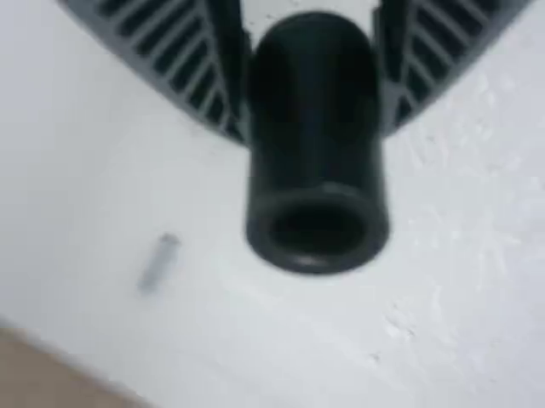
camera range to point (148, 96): 29 centimeters
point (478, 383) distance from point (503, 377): 2 centimeters
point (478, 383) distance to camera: 31 centimeters
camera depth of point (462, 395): 30 centimeters
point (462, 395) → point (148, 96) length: 34 centimeters
